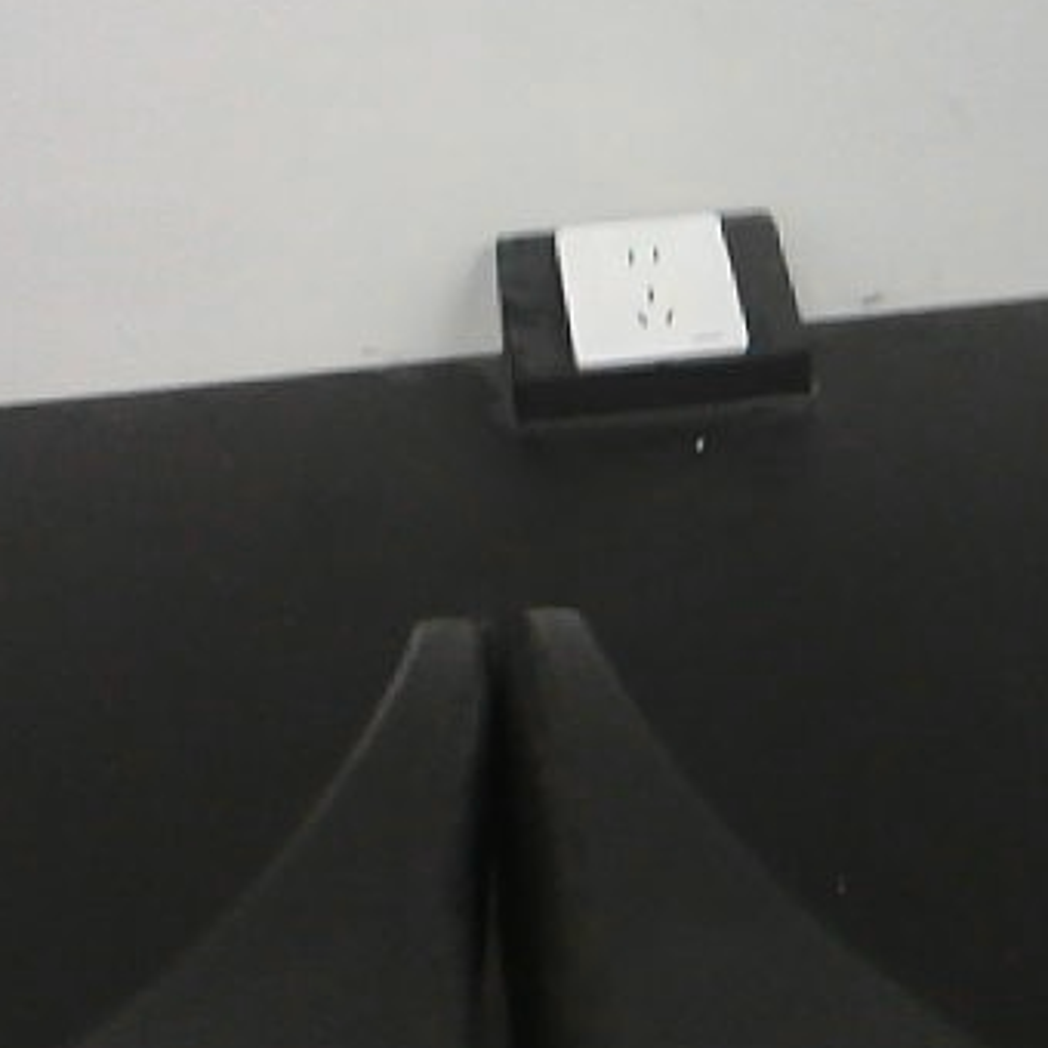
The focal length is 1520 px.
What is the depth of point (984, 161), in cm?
80.3
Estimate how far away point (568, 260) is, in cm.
77.1
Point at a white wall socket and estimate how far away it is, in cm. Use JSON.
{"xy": [648, 282], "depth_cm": 76.1}
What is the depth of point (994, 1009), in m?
0.406
